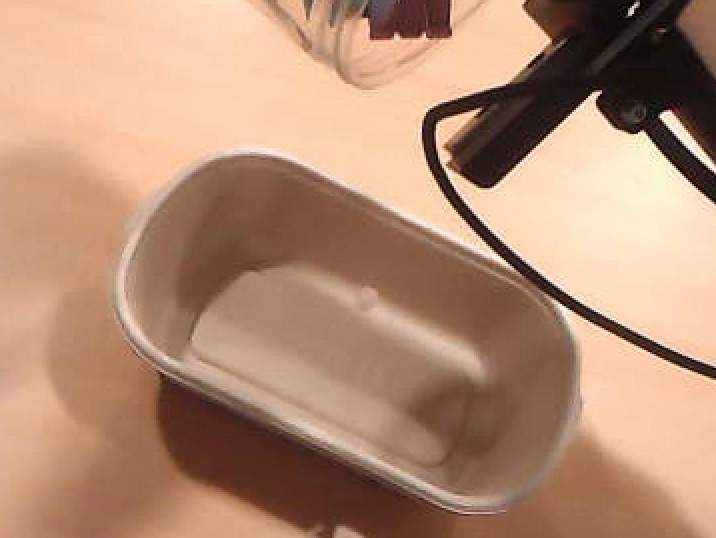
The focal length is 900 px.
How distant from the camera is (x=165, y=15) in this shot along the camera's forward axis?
1.604 ft

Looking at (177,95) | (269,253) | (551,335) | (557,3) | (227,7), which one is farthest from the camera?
(227,7)

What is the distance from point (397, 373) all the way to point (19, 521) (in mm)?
158

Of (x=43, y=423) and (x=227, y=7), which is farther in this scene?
(x=227, y=7)

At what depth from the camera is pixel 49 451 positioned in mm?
359

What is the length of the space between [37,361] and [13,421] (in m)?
0.026

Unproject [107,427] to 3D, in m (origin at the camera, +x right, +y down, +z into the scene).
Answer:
(-0.098, 0.062, 0.368)

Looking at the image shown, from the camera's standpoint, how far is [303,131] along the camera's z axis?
0.469m

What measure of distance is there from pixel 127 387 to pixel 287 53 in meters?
0.210

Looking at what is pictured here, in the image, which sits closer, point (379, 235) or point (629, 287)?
point (379, 235)

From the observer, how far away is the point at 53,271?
0.397 m

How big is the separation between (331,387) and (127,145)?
155 millimetres

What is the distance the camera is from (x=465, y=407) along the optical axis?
40.2 cm

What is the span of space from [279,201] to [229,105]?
0.089 m

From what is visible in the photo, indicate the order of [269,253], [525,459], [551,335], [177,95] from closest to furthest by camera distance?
1. [525,459]
2. [551,335]
3. [269,253]
4. [177,95]

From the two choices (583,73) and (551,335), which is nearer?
(583,73)

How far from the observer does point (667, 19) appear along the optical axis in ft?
0.742

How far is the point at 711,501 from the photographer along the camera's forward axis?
412 mm

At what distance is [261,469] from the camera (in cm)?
37.3

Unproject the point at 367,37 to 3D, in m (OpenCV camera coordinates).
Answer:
(0.002, -0.061, 0.235)

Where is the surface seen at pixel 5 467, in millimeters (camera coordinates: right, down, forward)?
(-131, 73, 352)

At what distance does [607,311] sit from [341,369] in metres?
0.146

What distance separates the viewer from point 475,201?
47.1cm
